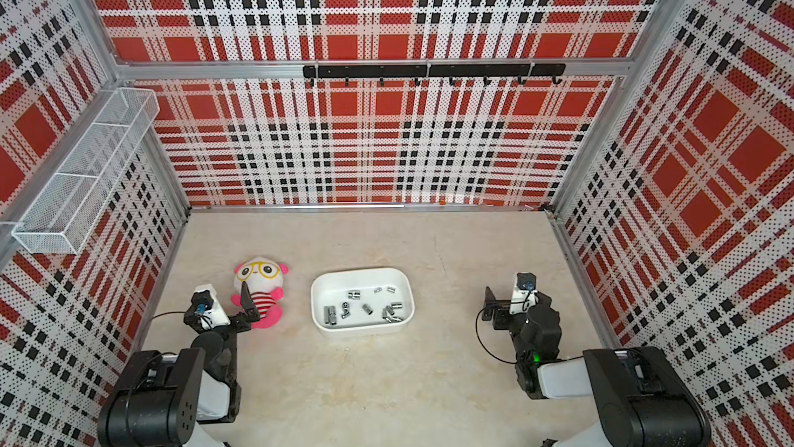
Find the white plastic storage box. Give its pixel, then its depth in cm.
(343, 299), 101.7 cm
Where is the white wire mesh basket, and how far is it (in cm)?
(60, 221), 69.4 cm
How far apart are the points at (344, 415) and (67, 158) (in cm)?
74.2
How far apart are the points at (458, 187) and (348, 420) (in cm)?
77.6
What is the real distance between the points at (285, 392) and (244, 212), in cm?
61.3
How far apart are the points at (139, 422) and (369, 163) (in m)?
0.897
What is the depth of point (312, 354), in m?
0.931
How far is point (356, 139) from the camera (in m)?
1.110
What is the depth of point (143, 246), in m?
1.060
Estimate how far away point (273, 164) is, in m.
1.177
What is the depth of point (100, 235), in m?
0.882
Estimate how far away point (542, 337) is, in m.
0.701
